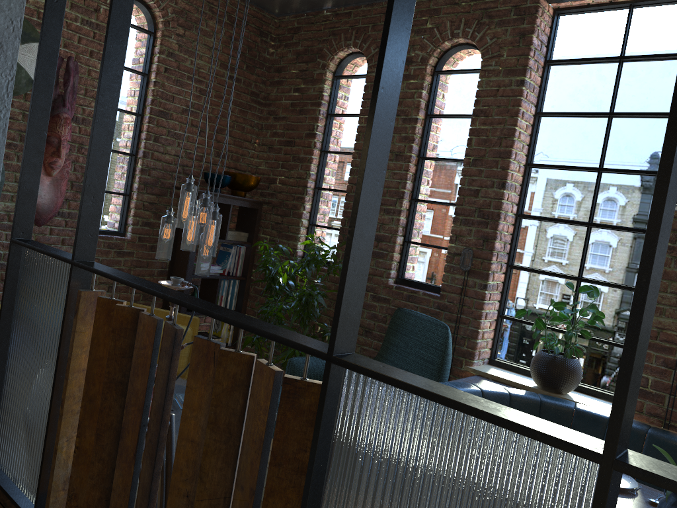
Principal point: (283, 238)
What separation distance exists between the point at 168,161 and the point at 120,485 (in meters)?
3.70

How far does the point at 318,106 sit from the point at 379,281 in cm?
155

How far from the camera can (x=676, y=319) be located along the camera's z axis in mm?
3036

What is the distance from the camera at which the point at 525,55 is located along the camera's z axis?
3683 millimetres

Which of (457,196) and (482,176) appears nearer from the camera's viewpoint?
(482,176)

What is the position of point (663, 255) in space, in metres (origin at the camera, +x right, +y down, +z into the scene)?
(0.37, 0.02, 0.57)

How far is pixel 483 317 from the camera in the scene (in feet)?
12.3

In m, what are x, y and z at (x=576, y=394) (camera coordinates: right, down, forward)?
(1.75, 0.93, 3.47)

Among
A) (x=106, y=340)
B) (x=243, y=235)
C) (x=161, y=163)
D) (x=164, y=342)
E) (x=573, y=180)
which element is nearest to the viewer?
(x=164, y=342)

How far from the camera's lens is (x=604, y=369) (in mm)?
3500

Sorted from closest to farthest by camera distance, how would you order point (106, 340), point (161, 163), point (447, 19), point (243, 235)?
point (106, 340)
point (447, 19)
point (161, 163)
point (243, 235)

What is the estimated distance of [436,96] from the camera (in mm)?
4241

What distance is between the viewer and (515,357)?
3.86 meters

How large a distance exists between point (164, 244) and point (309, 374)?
144cm

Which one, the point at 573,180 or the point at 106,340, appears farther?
the point at 573,180

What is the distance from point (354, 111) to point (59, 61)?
7.35ft

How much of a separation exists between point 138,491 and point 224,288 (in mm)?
3766

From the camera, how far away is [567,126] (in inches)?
148

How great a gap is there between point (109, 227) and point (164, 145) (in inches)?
30.4

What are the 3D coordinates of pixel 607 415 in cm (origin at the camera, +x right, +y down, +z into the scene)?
(173, 94, 310)

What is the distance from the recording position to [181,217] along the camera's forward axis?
9.40 ft

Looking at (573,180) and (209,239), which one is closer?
(209,239)

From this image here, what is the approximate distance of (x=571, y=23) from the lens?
149 inches
